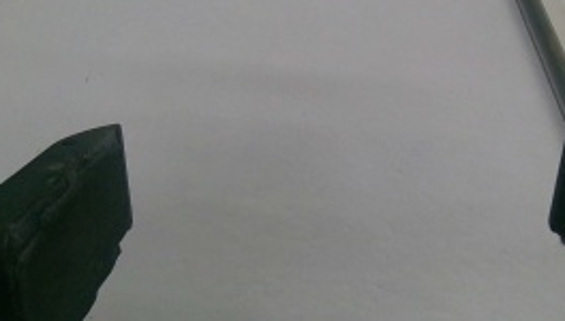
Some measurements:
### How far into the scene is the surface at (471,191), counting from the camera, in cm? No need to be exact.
The surface at (471,191) sits about 17 cm away.

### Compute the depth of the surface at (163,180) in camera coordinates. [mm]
The surface at (163,180) sits about 155 mm away.

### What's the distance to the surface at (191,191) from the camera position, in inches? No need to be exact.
That's 6 in.

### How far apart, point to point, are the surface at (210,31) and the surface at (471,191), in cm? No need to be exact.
~12 cm

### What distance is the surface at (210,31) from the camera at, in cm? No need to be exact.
Maybe 19 cm.

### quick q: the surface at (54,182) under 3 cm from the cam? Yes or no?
No.

